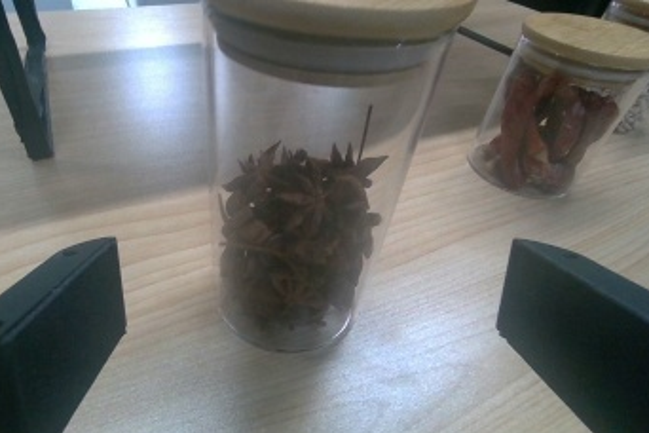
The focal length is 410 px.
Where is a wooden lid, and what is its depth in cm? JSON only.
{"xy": [365, 19], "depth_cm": 7.3}
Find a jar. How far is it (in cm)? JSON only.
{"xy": [587, 59], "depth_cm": 19.0}
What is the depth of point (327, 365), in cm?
15.2
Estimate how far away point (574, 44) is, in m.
0.19
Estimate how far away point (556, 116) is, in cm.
21.2
